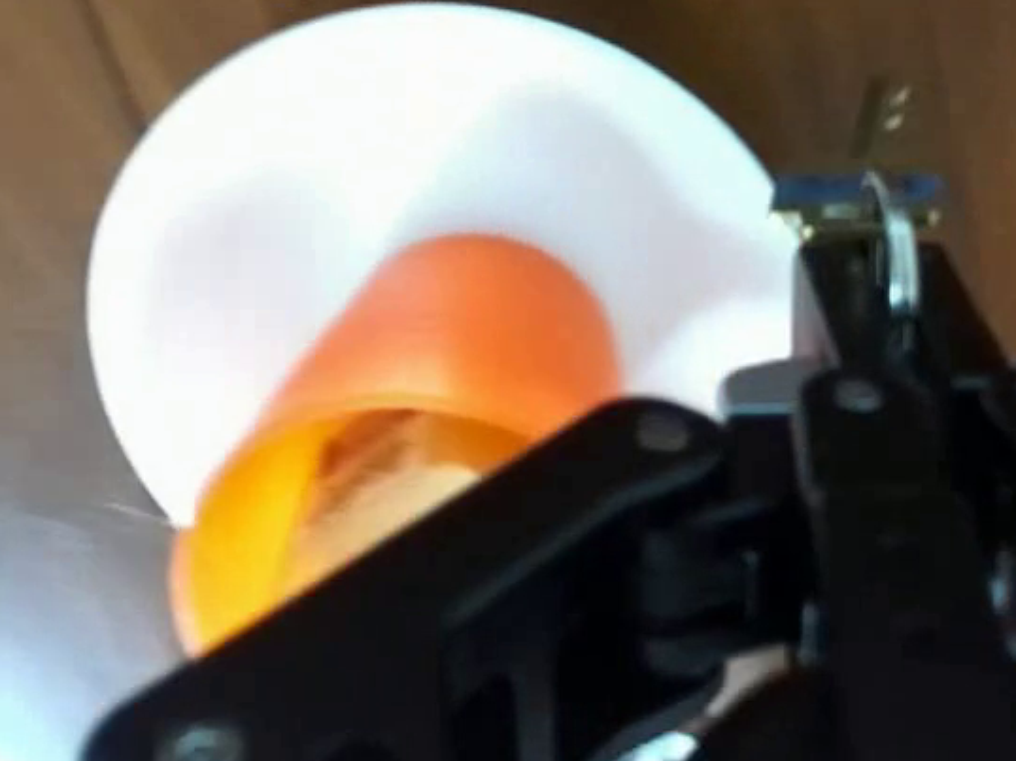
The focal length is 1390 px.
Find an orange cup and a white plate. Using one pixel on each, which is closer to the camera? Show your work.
Orange cup: pixel (461, 359), depth ≈ 21.6 cm
White plate: pixel (403, 123), depth ≈ 26.3 cm
Depths: 21.6 < 26.3
Closer to the camera: orange cup
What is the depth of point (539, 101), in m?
0.26
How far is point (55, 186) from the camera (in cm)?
28.3
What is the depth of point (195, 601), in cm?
21.5
